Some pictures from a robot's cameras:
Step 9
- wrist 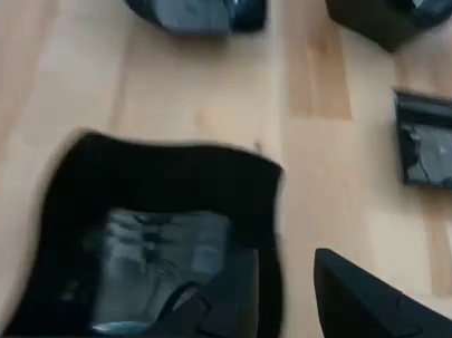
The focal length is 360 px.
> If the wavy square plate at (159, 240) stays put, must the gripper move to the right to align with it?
no
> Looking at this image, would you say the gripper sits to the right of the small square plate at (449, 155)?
no
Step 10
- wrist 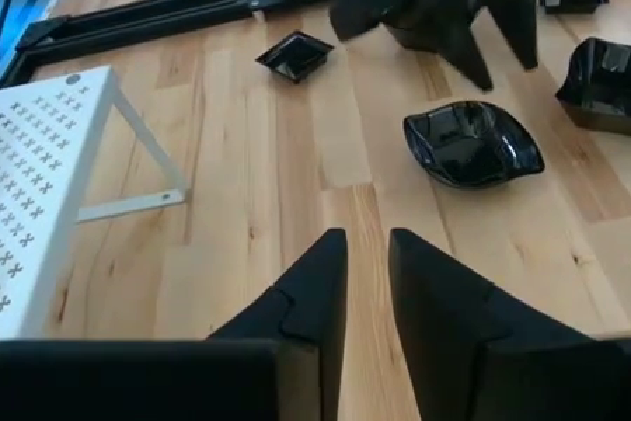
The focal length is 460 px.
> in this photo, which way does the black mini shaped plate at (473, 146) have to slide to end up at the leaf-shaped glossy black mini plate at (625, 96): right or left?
right
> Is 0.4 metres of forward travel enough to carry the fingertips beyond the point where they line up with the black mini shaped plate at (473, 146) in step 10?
yes
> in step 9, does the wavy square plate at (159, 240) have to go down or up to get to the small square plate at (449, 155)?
up
